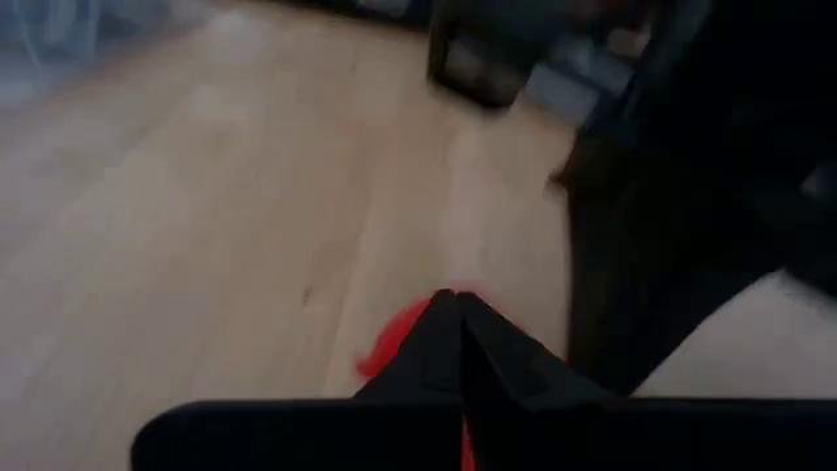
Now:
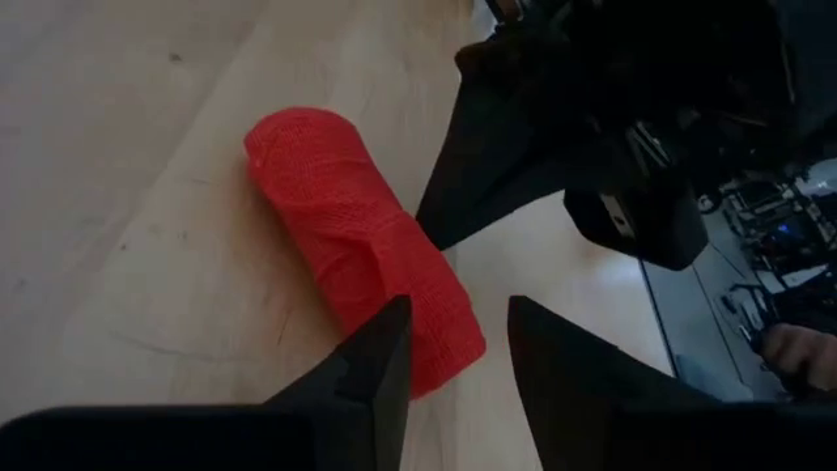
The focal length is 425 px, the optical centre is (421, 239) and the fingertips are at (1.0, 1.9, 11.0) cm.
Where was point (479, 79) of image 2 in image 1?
[579, 197]
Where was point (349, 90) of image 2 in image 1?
[465, 245]
